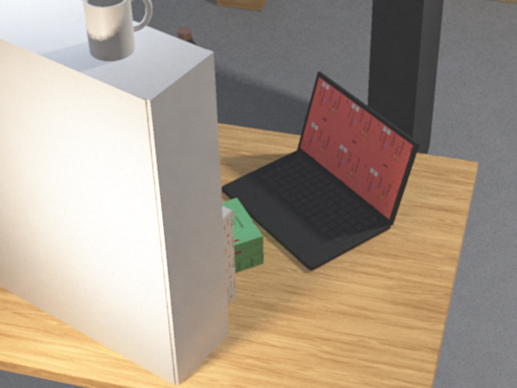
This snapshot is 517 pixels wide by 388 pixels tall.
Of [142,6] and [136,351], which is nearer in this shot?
[136,351]

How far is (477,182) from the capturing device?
3.687 m

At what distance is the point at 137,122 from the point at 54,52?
184 mm

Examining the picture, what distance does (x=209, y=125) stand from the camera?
6.043 ft

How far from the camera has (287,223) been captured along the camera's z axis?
2.394 metres

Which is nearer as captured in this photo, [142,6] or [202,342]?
[202,342]

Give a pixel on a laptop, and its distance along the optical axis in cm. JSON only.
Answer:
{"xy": [330, 179], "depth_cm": 249.7}

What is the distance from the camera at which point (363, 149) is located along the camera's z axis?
2410 millimetres

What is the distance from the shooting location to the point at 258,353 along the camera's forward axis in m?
2.143

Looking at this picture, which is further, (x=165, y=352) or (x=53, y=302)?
(x=53, y=302)

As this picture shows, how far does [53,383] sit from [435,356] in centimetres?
131.8

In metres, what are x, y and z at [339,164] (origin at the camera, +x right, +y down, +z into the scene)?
(0.173, -0.063, 2.476)

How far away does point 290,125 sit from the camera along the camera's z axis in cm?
393.2

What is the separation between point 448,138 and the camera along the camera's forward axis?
3.860 m

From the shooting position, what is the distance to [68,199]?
6.419ft

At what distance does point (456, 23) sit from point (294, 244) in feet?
7.485

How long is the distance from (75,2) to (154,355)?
63.5 centimetres

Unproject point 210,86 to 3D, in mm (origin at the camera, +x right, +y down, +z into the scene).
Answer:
(-74, -166, 1801)
